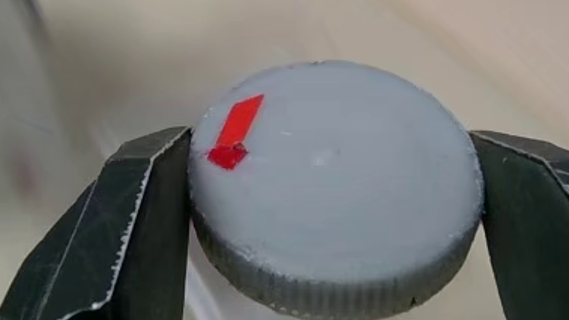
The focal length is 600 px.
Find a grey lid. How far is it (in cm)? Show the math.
Location: (341, 217)
Edges: (191, 191), (482, 191)
Size in pixels = 482 - 191 = 291 px
Real size ≈ 4.4 cm
Distance from the camera = focal length · real size / size in pixels = 600 · 4.4 / 291 = 9.1 cm
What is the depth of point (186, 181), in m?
0.094
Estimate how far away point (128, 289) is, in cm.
6.2
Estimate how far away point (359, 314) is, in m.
0.080
